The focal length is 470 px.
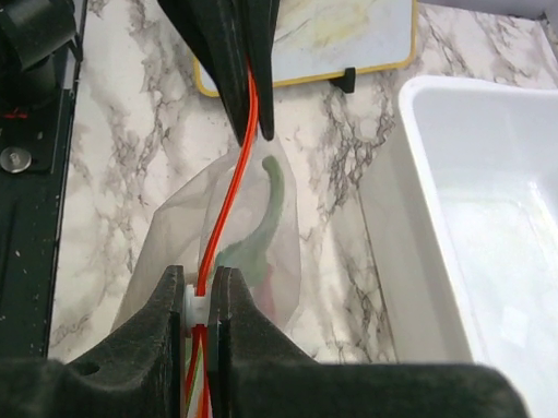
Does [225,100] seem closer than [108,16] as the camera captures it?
Yes

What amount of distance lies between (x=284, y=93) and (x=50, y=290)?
35.3cm

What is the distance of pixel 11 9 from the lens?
1.184 ft

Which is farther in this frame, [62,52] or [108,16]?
[108,16]

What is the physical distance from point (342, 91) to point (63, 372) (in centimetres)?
60.3

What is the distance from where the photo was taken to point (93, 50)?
0.537 meters

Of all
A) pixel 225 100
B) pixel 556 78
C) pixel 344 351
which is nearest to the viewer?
pixel 225 100

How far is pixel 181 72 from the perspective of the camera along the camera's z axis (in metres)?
0.560

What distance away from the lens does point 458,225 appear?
22.65 inches

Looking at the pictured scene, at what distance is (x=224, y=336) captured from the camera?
8.9cm

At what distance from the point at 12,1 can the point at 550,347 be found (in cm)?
62.3

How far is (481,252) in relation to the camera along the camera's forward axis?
566 mm

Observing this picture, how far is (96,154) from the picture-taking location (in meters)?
0.480

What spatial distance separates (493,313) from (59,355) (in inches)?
17.48

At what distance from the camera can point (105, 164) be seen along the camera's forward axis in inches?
18.82

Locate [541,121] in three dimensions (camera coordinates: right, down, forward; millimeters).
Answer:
(275, -92, 532)

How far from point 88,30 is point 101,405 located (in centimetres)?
59.6

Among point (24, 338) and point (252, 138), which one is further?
point (24, 338)

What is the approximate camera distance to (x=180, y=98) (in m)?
0.542

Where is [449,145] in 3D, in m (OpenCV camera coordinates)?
(0.181, -0.068, 0.530)

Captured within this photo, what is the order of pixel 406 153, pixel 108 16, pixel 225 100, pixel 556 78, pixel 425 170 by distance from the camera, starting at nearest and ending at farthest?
pixel 225 100
pixel 425 170
pixel 406 153
pixel 108 16
pixel 556 78

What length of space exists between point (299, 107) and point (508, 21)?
0.430m

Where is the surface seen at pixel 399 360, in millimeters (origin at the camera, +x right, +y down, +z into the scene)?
(117, 149, 477)
